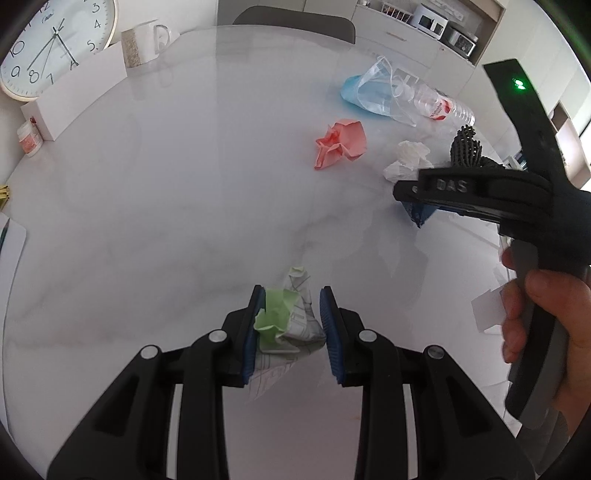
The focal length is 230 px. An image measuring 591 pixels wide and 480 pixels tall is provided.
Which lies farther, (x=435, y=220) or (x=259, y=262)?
(x=435, y=220)

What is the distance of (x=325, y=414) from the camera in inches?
4.45

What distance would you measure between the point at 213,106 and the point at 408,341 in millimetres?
313

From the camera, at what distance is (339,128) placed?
202mm

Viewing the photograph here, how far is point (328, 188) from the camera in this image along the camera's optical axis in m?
0.194

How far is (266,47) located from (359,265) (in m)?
0.510

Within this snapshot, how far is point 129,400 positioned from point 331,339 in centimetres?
7.8

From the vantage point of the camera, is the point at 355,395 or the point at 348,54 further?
the point at 348,54

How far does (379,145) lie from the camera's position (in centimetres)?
24.4

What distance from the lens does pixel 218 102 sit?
9.11 inches

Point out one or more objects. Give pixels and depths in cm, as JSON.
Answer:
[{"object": "white marbled bench", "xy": [166, 206], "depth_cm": 15.7}]

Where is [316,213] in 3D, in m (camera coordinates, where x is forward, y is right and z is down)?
(0.179, 0.019, -0.022)

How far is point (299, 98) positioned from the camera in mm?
263

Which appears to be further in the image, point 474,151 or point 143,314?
point 474,151

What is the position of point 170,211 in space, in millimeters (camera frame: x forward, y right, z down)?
(157, -95, -23)

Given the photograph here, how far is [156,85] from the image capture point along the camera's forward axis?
24.2 cm

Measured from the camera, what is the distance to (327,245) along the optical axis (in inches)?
6.62

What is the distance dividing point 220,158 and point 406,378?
0.206m
